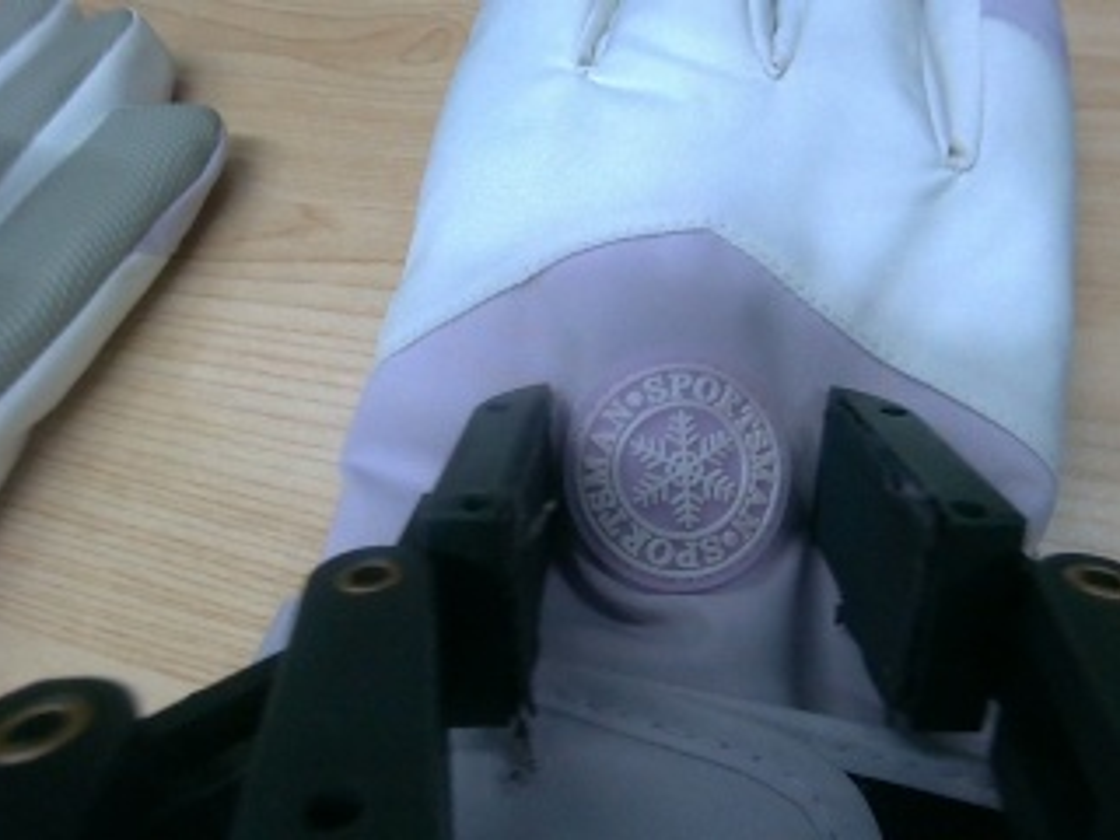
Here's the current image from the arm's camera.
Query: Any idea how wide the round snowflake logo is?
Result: 2.4 cm
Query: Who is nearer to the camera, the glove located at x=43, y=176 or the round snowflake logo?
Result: the round snowflake logo
